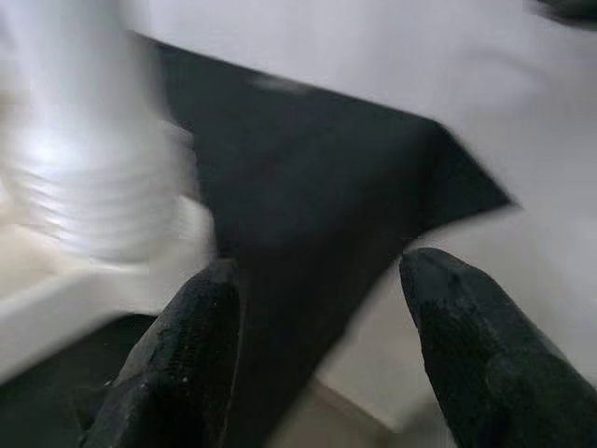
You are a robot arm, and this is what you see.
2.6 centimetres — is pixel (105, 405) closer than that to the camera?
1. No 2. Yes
1
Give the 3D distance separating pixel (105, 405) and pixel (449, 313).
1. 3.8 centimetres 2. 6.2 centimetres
2
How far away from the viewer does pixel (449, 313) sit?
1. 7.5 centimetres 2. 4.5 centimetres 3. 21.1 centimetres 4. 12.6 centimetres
1
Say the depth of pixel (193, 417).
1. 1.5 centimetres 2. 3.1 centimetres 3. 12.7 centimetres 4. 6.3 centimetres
4
